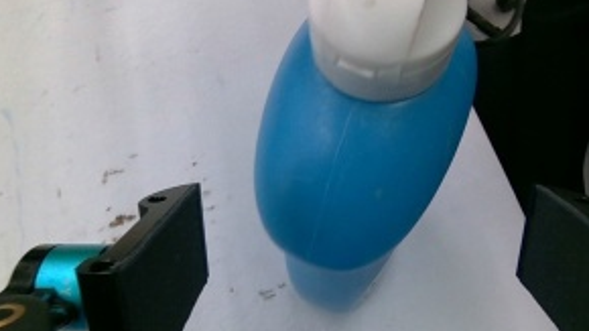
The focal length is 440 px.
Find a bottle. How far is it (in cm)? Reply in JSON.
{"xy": [368, 104], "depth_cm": 9.7}
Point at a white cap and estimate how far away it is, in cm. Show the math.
Location: (388, 3)
Edge pixels: (311, 29), (460, 29)
Size in pixels = 460 − 311 = 149 px
Actual size ≈ 2.9 cm
Distance from the camera = focal length × actual size ÷ size in pixels = 440 × 2.9 ÷ 149 = 8.6 cm
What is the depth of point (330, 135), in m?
0.10
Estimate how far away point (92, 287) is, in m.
0.07
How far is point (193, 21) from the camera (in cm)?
32.1
